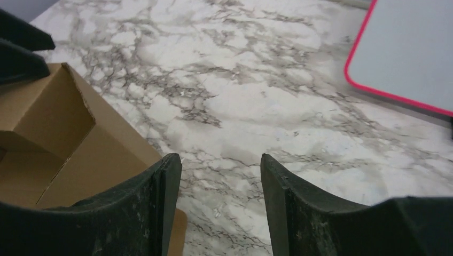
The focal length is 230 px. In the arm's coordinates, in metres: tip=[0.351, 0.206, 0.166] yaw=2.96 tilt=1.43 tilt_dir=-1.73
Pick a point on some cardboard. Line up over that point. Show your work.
Cardboard: pixel (74, 150)
Where the gripper would land: (238, 210)
Error right in the image ≈ -0.082 m
Error up in the image ≈ -0.002 m
Image right, in the arm's axes = (cos(yaw), sin(yaw)) = (cos(2.96), sin(2.96)) = (-0.984, 0.181)
Image up, in the arm's axes = (-sin(yaw), cos(yaw)) = (-0.181, -0.984)
Move = error right * image right + error up * image up = -0.082 * (-0.984, 0.181) + (-0.002) * (-0.181, -0.984) = (0.081, -0.013) m
New position = tip + move = (0.351, 0.206) + (0.081, -0.013) = (0.432, 0.193) m
Distance to move = sqrt(0.081^2 + (-0.013)^2) = 0.082 m
Lined up before moving (within 0.02 m)? 0.082 >= 0.02, so no
